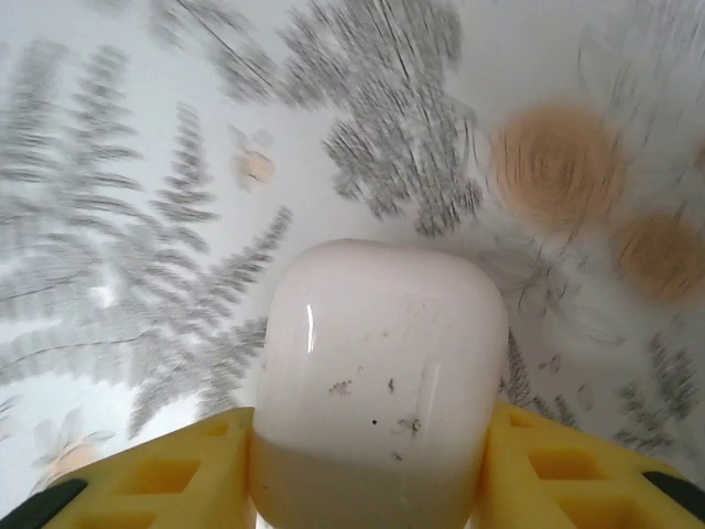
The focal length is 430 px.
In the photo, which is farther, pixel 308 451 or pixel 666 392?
pixel 666 392

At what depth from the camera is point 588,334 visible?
12.8cm

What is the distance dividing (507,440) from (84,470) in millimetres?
69

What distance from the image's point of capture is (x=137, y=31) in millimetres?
131

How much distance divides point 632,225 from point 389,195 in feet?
0.247

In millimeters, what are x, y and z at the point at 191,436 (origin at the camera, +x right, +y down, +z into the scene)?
(-30, 31, 77)

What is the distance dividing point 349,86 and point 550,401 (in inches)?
4.41

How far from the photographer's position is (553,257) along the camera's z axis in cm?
12.9

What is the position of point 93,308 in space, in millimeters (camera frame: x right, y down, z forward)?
(-76, 13, 124)

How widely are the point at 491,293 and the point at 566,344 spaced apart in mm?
66

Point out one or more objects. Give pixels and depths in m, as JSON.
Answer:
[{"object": "glossy white pebble-shaped plastic case", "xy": [380, 363], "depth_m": 0.072}, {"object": "floral-printed worktop", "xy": [133, 165], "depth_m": 0.128}]

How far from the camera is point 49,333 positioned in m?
0.123

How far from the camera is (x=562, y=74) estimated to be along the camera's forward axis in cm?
13.4

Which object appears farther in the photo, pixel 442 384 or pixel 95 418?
pixel 95 418

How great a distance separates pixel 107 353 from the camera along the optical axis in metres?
0.123

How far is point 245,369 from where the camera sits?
0.124m

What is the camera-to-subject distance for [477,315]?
7.3 cm
